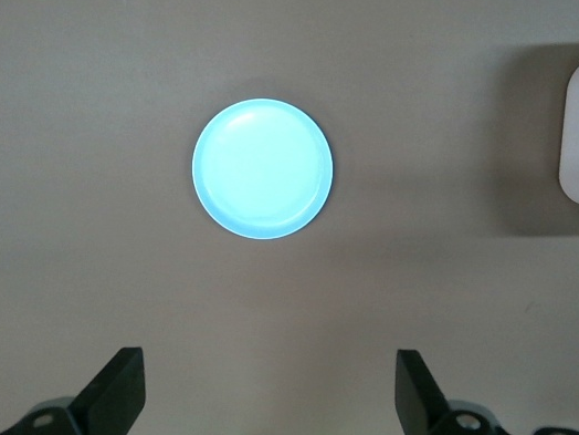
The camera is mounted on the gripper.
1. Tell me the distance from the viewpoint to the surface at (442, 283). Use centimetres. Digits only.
61.4
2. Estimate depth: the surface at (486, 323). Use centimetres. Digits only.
62.6
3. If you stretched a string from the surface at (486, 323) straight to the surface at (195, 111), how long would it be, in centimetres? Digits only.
51.5
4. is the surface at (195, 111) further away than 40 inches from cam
No.
